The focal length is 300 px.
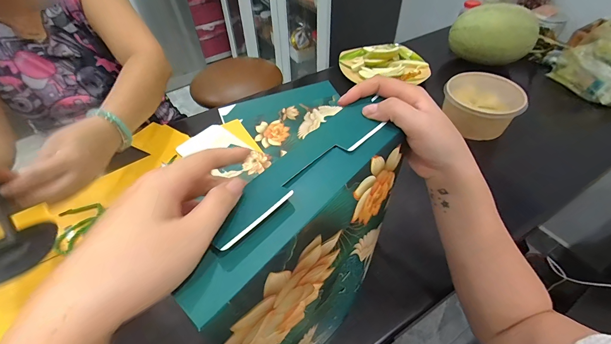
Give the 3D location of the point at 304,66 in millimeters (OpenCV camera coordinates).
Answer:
(-3, -528, 1484)

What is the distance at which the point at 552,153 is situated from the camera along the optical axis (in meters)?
0.980

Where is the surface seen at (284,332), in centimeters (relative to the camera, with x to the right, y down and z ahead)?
(-1.8, 13.7, 25.4)

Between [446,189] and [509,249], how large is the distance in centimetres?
10.6

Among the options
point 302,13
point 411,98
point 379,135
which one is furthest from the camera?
point 302,13

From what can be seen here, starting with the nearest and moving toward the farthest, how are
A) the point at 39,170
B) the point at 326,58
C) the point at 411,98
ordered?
the point at 411,98, the point at 39,170, the point at 326,58

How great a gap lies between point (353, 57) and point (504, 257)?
680 mm

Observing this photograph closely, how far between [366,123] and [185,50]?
264.9 centimetres

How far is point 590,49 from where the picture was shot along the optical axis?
63.9 cm

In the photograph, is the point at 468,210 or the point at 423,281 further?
the point at 423,281

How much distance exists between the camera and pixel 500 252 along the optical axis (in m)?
0.310

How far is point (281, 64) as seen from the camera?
1596mm

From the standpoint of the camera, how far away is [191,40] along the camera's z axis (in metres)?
2.448

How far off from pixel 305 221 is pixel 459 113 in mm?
509

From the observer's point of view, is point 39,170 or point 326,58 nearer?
point 39,170

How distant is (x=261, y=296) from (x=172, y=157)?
1.564 ft

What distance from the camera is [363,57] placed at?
79.1cm

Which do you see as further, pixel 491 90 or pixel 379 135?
pixel 491 90

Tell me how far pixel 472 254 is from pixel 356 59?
63.1 centimetres

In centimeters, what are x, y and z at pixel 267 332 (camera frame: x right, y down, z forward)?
(-2.9, 12.4, 22.8)

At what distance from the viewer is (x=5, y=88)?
0.617 m

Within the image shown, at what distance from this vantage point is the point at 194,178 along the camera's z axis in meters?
0.196

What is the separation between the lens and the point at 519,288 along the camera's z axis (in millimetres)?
310
